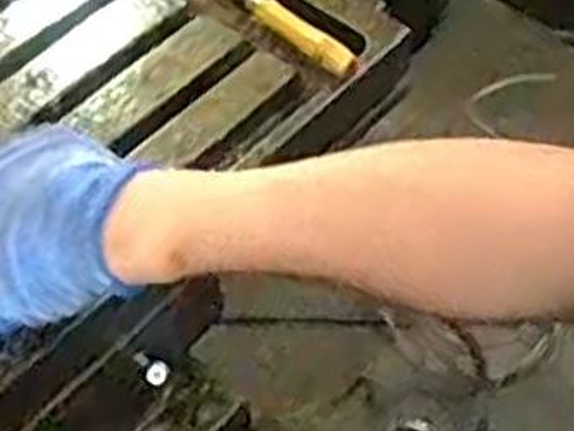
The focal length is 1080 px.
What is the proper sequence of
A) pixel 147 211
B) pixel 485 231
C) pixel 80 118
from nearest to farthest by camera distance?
pixel 485 231 < pixel 147 211 < pixel 80 118

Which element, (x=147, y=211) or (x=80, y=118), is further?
(x=80, y=118)

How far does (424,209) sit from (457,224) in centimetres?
1.5

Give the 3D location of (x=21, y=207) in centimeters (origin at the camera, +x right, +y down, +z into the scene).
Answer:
(-11.7, -0.3, 49.5)

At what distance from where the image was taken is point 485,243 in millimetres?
416

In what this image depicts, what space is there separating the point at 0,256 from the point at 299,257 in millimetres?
139

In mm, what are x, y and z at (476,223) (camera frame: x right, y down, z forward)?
(74, 3, 418)

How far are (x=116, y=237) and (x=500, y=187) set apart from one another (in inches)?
6.41

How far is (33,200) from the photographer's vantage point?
0.495 m

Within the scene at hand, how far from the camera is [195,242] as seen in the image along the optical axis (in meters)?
0.459

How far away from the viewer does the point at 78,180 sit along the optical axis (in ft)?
1.637

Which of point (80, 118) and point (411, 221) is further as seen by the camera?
point (80, 118)

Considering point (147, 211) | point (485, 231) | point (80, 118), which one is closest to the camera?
point (485, 231)

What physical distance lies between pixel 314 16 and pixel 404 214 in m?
0.310

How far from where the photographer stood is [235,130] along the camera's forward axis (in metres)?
0.633

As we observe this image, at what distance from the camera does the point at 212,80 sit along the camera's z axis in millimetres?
677

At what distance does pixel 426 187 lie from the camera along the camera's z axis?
1.408ft

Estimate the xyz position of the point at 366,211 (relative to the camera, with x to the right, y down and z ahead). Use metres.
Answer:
(0.032, -0.002, 0.438)

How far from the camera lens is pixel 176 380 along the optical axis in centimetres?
75.5

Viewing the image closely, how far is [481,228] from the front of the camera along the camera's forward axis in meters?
0.417

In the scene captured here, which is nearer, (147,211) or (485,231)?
(485,231)

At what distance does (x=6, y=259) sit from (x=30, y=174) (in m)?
0.039

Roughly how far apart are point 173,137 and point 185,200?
0.181 meters
